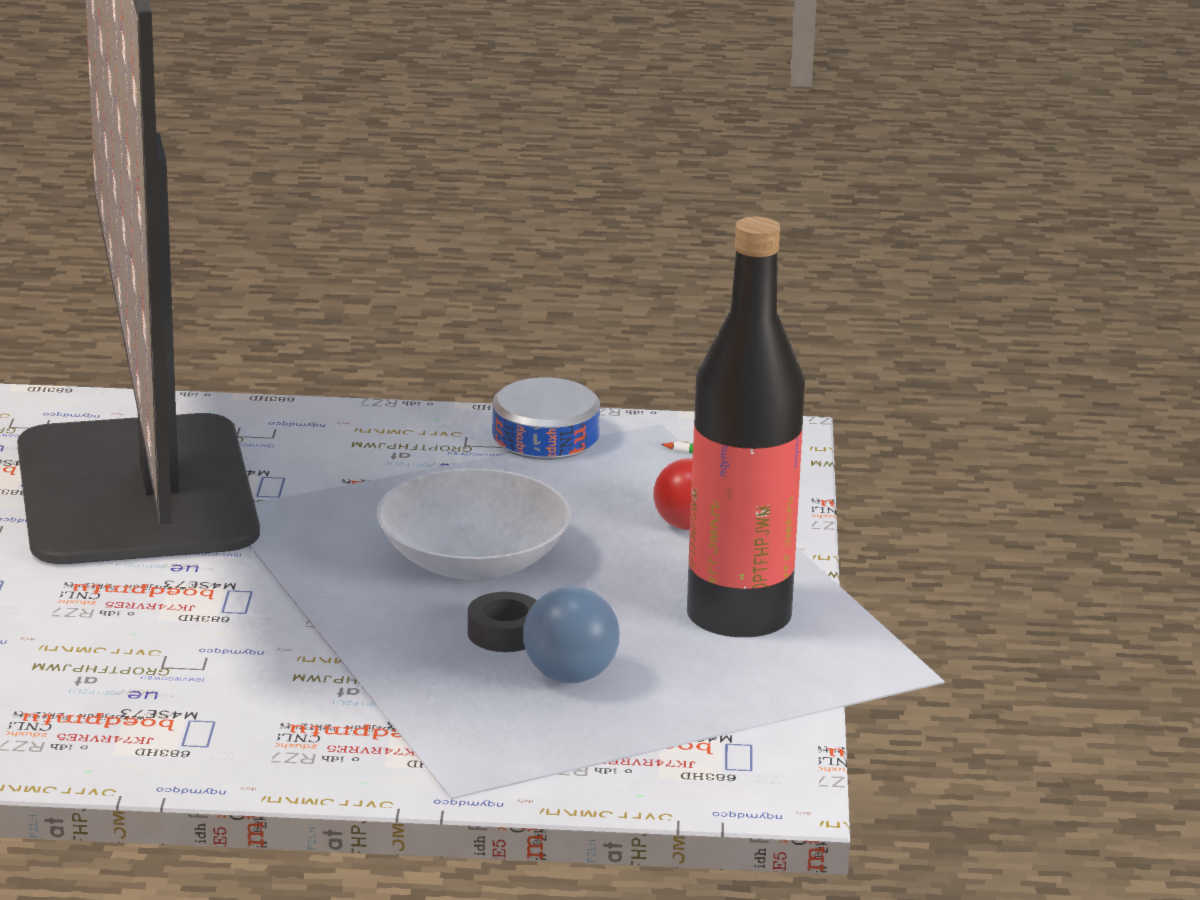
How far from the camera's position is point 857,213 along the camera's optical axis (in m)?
5.282

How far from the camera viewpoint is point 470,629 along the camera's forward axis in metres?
2.328

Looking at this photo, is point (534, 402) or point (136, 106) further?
point (534, 402)

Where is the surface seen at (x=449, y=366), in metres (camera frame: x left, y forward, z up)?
(0.216, 4.733, 0.120)

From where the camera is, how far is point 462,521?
2476 mm

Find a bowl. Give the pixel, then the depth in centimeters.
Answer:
(473, 521), 247.7 centimeters

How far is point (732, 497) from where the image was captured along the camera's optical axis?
2.296 m

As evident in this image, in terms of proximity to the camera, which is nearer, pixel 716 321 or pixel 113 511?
pixel 113 511

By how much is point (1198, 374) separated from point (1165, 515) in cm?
45.7

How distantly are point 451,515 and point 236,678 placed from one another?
264 mm

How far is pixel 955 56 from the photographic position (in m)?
5.956

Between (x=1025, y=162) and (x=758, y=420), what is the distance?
130.61 inches

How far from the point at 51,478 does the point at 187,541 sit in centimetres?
15.0

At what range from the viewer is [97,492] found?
2.499 metres

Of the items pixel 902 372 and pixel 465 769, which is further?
pixel 902 372

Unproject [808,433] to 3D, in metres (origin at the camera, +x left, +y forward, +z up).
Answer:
(-0.167, 2.644, 0.013)

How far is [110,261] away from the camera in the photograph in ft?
8.397

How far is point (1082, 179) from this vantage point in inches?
214.02

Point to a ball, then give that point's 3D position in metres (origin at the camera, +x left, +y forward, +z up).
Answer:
(571, 634), at (0.019, 2.243, -0.125)
